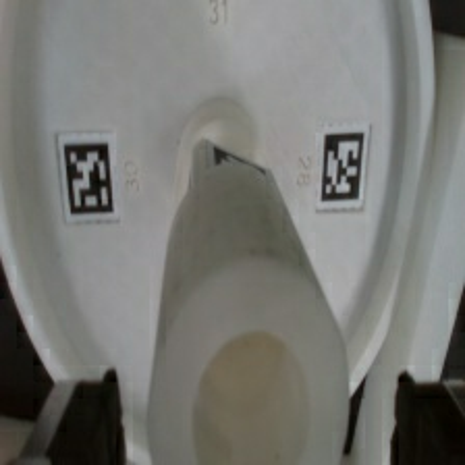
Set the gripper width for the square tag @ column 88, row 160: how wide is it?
2.5 centimeters
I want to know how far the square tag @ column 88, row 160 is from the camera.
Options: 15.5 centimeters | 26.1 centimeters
15.5 centimeters
